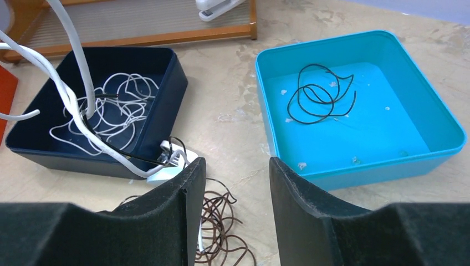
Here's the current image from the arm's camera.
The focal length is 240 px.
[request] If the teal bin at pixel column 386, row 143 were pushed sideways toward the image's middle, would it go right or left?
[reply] left
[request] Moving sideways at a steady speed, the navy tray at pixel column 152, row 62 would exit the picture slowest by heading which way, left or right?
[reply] right
